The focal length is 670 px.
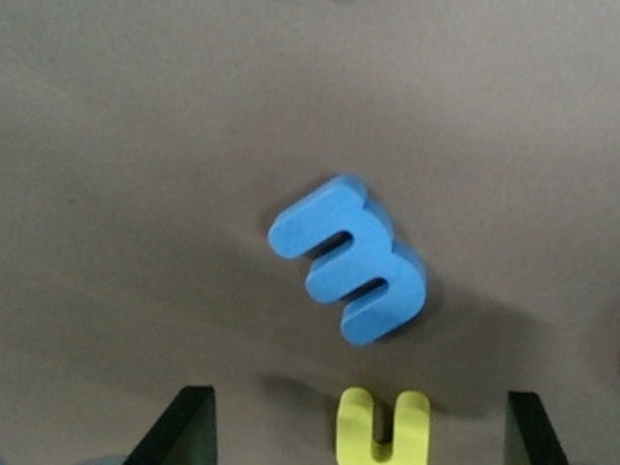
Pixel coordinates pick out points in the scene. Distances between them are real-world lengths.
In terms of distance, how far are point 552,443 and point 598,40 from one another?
8.3 centimetres

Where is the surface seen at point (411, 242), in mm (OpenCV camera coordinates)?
(24, 2, 155)

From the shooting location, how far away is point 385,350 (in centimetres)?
16.7

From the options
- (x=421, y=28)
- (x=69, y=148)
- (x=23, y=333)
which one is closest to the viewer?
(x=421, y=28)

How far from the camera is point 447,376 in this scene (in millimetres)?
168

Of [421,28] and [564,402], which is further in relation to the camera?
[564,402]

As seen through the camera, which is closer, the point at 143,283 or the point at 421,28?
the point at 421,28

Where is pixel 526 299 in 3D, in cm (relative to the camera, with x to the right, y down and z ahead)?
(5.2, 1.6, 15.6)

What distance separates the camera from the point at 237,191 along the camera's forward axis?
15.6 cm

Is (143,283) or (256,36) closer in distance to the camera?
(256,36)

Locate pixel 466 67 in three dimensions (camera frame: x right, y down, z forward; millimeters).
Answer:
(33, -35, 137)

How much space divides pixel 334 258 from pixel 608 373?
2.97 inches

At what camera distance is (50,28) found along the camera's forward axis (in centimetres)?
14.8

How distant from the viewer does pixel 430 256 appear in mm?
155

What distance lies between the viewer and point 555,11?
0.129 m

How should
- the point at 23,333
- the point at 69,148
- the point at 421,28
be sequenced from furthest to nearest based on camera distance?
the point at 23,333
the point at 69,148
the point at 421,28

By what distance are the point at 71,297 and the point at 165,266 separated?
0.026 metres

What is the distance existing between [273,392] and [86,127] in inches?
3.12

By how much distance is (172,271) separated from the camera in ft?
0.549

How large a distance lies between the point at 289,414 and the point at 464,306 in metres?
0.055

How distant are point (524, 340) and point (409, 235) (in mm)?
40

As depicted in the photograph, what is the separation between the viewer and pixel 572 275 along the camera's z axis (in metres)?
0.151

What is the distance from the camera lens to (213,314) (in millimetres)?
170
